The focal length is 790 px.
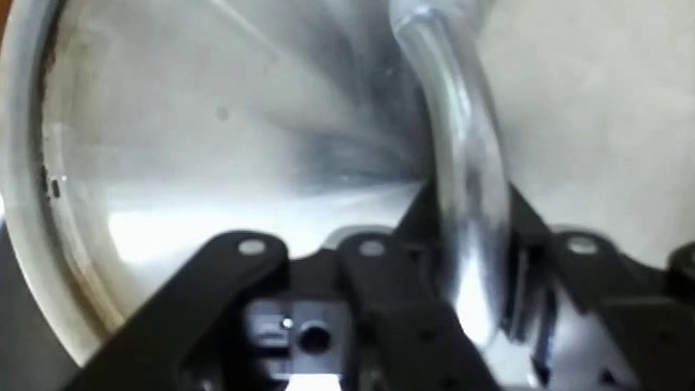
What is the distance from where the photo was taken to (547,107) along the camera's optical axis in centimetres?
17.3

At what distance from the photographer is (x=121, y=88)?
0.559 feet

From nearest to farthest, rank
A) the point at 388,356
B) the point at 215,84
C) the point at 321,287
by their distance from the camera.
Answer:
1. the point at 388,356
2. the point at 321,287
3. the point at 215,84

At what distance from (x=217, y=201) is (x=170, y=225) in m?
0.01

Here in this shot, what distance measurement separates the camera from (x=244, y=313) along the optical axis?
11.2 centimetres

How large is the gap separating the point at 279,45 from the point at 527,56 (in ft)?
0.18

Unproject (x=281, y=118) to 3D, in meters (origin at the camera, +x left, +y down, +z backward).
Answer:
(0.014, -0.017, -0.171)

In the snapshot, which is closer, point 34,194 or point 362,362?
point 362,362

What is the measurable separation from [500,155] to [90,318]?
9.7 cm

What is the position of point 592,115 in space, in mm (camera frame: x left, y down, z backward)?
(-54, -18, -175)

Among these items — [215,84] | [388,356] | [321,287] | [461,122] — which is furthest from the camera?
[215,84]

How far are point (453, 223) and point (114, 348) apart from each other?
0.07m

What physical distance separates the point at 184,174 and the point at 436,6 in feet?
0.22

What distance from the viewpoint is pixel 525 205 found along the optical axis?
15.2 cm

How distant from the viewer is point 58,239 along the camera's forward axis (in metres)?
0.18

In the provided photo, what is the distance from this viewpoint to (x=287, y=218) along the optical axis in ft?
0.57

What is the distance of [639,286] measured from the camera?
119 mm

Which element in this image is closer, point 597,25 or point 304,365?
point 304,365

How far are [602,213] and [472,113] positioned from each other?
4.8 cm

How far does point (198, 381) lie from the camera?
99mm

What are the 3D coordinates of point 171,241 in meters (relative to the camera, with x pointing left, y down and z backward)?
(0.040, 0.010, -0.177)

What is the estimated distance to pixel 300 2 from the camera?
16.6cm

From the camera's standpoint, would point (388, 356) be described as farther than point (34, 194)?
No
